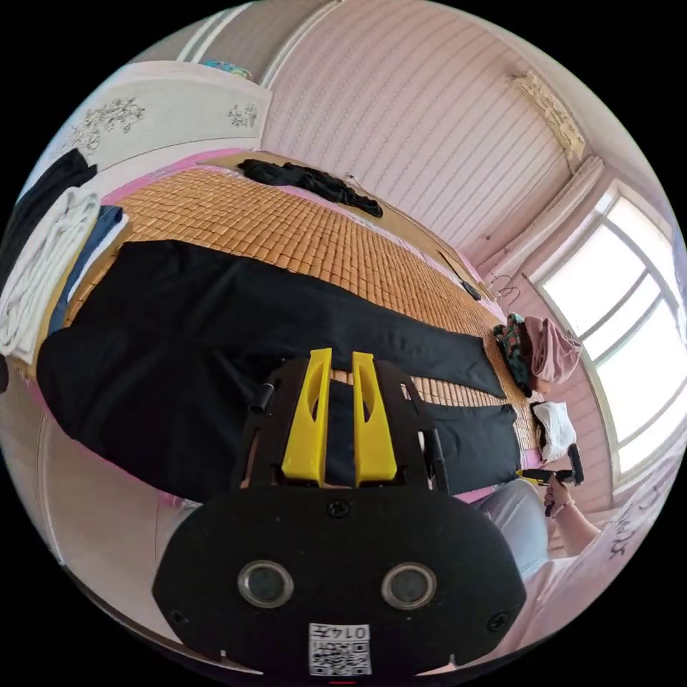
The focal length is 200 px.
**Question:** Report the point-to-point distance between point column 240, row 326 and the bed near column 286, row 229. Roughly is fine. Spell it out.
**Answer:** Forty-three centimetres.

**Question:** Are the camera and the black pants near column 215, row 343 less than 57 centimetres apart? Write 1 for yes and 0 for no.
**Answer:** 1

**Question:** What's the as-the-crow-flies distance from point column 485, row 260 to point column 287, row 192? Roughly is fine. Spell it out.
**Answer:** Two hundred fifty-six centimetres.

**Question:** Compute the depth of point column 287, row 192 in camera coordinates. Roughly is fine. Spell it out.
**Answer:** Seventy-eight centimetres.

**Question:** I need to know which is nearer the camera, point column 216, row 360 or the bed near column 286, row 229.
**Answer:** Point column 216, row 360.

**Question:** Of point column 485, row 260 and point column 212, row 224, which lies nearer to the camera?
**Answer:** Point column 212, row 224.

